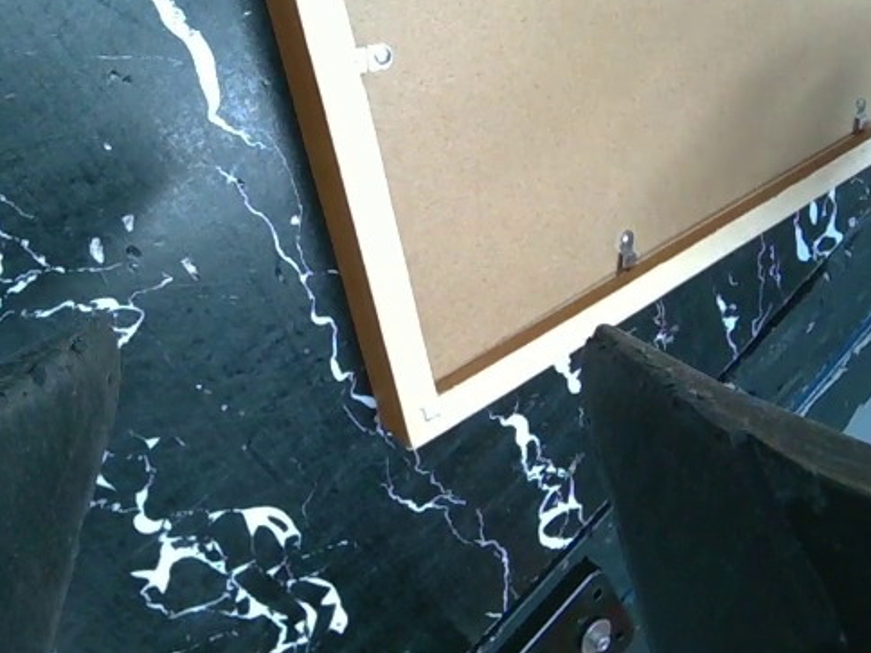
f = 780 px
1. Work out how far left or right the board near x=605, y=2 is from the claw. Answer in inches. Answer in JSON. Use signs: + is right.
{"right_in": 3.6}
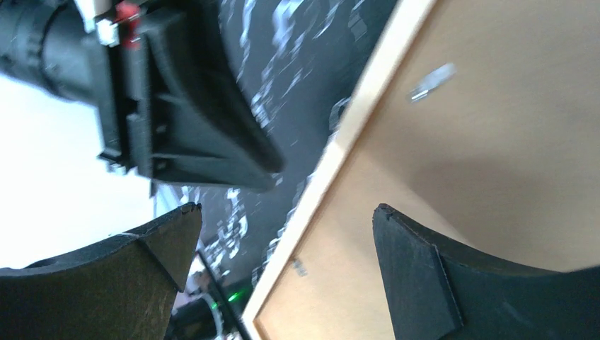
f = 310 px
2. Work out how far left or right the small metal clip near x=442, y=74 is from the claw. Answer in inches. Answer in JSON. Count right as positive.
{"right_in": 3.0}
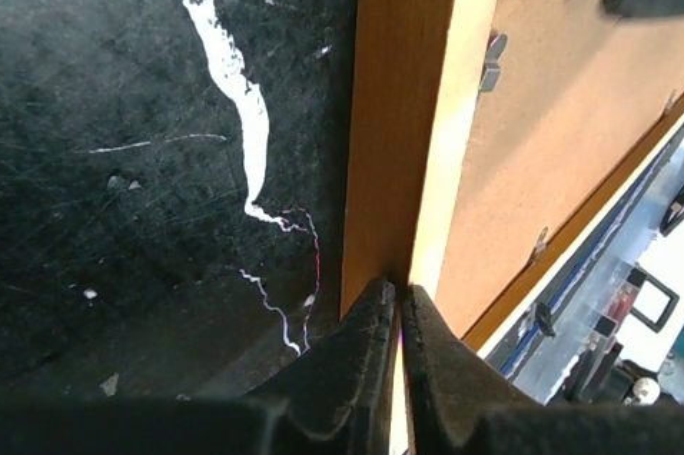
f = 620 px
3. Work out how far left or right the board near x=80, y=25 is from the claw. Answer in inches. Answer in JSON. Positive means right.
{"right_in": -1.4}
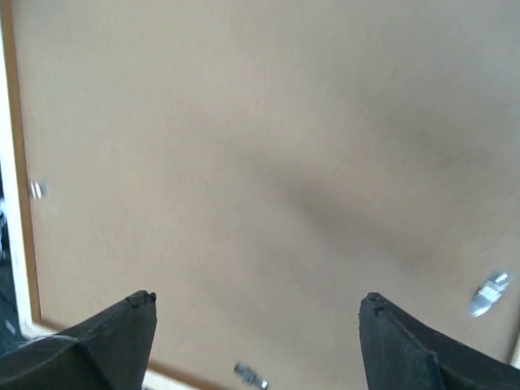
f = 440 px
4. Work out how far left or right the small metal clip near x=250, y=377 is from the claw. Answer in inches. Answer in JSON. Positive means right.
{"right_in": -0.3}
